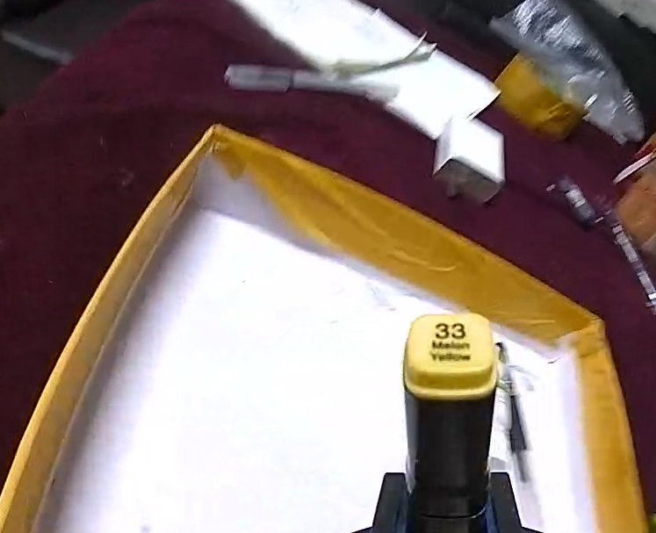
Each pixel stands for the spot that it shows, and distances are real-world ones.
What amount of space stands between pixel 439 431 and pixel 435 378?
0.035 ft

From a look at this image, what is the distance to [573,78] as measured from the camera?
1189mm

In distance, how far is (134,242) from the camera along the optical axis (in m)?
0.174

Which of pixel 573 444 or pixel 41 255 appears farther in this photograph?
pixel 573 444

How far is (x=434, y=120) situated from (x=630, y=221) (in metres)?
0.229

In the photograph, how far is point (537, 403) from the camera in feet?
0.858

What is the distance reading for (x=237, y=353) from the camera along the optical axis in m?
0.207

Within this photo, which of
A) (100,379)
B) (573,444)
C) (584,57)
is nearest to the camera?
(100,379)

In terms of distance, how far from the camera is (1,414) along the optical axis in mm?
149

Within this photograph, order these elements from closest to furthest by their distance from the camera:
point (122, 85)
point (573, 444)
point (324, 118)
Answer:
point (573, 444) < point (122, 85) < point (324, 118)

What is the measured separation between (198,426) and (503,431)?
14.1 cm

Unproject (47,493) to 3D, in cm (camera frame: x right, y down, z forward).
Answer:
(-8.8, 6.2, 13.8)

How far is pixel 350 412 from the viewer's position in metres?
0.210

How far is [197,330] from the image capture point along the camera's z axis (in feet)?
0.674

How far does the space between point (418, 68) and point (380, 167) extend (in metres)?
0.199

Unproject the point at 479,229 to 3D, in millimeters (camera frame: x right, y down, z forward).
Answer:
(100, -26, 353)

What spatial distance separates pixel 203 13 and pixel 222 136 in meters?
0.217

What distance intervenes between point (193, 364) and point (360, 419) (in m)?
0.069

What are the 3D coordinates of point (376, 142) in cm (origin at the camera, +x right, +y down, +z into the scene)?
(3.1, -8.5, 36.5)

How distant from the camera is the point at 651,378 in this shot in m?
0.336

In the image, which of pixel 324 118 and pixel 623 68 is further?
pixel 623 68

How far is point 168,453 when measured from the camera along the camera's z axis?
0.551ft

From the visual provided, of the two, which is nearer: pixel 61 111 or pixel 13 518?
pixel 13 518
